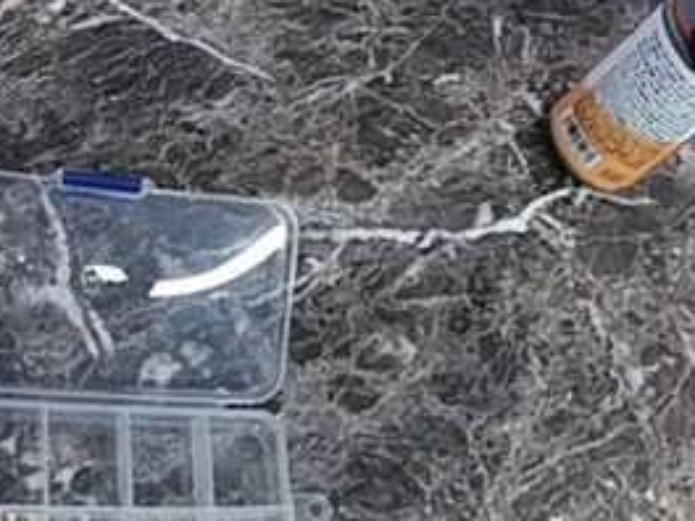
Input: Along the viewing direction, how far away is the spot at x=319, y=219? A rough figure will do. Use a full sentence.
Output: From where the picture was taken, the spot at x=319, y=219 is about 345 mm away.
Input: Let me know the depth of the spot at x=193, y=114. A rough figure will do. Use a full sentence.
Output: The distance between the lens and the spot at x=193, y=114 is 341 mm.
Input: I need to know which of the spot at x=235, y=435 and the spot at x=588, y=167 is farther from the camera. Use a full sentence.
Output: Measured from the camera, the farther of the spot at x=235, y=435 and the spot at x=588, y=167 is the spot at x=588, y=167.
Input: What's the camera's distance to the spot at x=475, y=109? A rough figure will do. Use a full sentence.
Output: The scene depth at the spot at x=475, y=109 is 400 mm.
Input: What distance is there between the spot at x=1, y=282 and the spot at x=169, y=124? A rough figure will do. Use a full sentence.
Output: The spot at x=1, y=282 and the spot at x=169, y=124 sit about 90 mm from each other.
